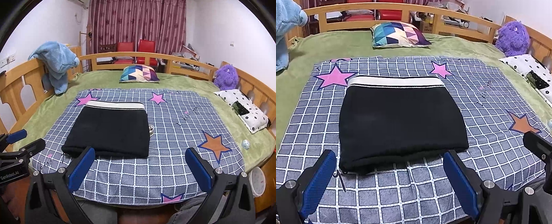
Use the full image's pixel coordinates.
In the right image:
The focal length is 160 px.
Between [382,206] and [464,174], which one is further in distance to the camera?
[382,206]

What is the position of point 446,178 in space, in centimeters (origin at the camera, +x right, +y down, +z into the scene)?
(7.6, 14.7, 32.6)

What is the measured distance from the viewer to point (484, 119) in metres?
0.524

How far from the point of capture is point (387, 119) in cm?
37.8

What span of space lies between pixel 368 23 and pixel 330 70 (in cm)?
67.6

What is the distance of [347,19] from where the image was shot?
5.060 feet

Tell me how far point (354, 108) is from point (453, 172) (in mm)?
338

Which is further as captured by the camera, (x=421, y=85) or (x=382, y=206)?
(x=421, y=85)

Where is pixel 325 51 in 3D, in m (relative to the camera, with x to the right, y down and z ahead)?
(-0.502, -0.355, 0.770)

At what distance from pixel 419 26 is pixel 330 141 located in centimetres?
202.5

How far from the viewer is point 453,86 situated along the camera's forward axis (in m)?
0.646

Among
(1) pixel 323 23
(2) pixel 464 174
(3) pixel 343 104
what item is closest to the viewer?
(2) pixel 464 174

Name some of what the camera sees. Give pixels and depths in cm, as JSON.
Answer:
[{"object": "checked grey sheet", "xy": [490, 111], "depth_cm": 56.0}, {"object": "black pants", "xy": [399, 121], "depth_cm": 37.7}, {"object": "purple plush", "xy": [513, 34], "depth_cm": 113.9}, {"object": "patterned cushion", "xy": [399, 34], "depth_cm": 89.9}, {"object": "wooden rail", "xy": [382, 7], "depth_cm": 98.9}]

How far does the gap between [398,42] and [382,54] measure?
15.7cm

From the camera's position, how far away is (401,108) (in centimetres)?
41.0

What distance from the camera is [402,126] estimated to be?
36.8 cm

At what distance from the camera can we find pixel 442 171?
34.4 centimetres

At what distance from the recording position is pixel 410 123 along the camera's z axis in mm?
379
